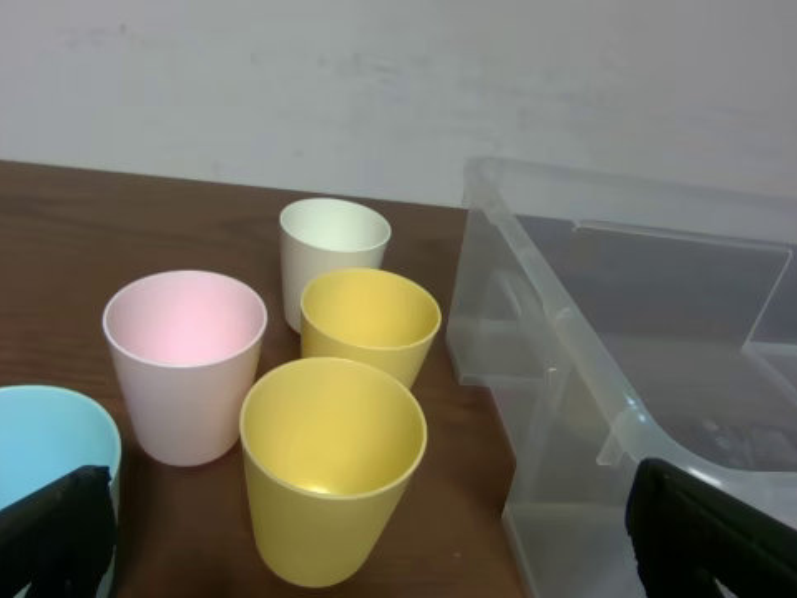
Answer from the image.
Q: Suppose the wrist-camera picture is spun 180 degrees. Of the white cup seen at (332, 231) or the blue cup seen at (4, 439), which ends up closer to the image's top?
A) the blue cup
B) the white cup
A: A) the blue cup
Q: Turn the image a quarter turn counterclockwise. Which of the white cup seen at (332, 231) or the blue cup seen at (4, 439) would then be further left?
A) the blue cup
B) the white cup
A: B) the white cup
Q: Which would survive longer if the image were gradually cropped from the left: the white cup seen at (332, 231) or the blue cup seen at (4, 439)?
A) the white cup
B) the blue cup
A: A) the white cup
Q: Going to the white cup seen at (332, 231) after the blue cup seen at (4, 439), would the gripper head left or right?
A) left
B) right
A: B) right
Q: Nudging the pink cup seen at (185, 318) so it sits nearer the image's vertical centre line means moving it which way, left or right?
A) right
B) left
A: A) right
Q: In a per-half count of items, which half's total, right or left, does the container seen at (668, 313) add to?
A) left
B) right
A: B) right
